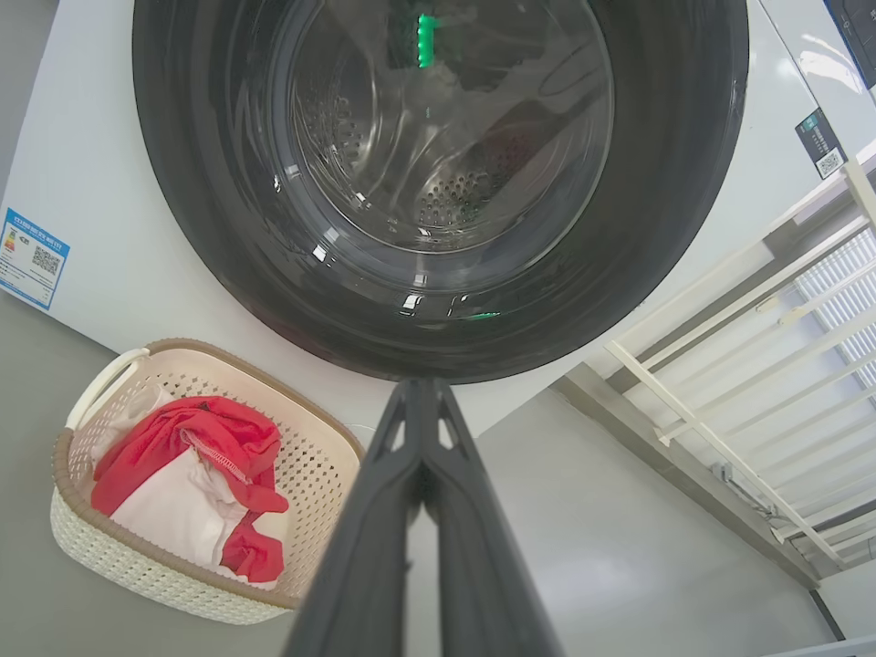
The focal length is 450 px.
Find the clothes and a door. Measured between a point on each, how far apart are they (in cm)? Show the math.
Clothes: pixel (202, 447), depth ≈ 40.3 cm
Door: pixel (202, 182), depth ≈ 38.2 cm
Gap across the image ≈ 23.5 cm
Depth gap = 40.3 - 38.2 = 2.1 cm
Distance = √(gap across the image² + depth gap²) = √(23.5² + 2.1²) = 23.6 cm
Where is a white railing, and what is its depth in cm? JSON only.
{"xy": [840, 364], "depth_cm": 157.2}
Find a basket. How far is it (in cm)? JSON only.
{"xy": [147, 570], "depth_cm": 33.5}
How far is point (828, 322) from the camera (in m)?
1.506
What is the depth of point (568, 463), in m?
1.284
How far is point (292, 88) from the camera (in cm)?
39.0
